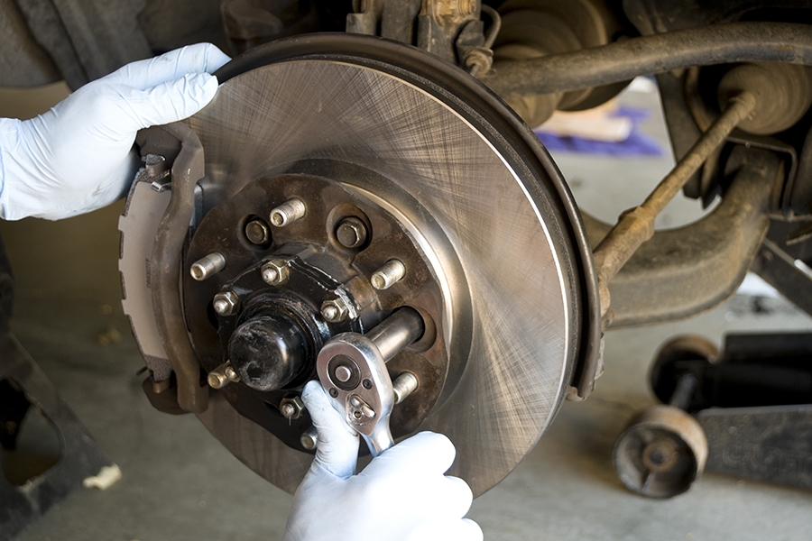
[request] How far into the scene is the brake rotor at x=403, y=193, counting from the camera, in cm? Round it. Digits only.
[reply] 76
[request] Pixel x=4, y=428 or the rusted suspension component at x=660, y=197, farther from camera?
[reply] pixel x=4, y=428
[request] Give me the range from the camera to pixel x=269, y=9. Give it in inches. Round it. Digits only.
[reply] 37
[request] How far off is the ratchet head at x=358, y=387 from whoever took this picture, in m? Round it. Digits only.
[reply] 0.72
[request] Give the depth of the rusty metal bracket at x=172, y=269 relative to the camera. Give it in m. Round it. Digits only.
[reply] 0.81
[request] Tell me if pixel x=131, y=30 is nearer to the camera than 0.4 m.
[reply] no
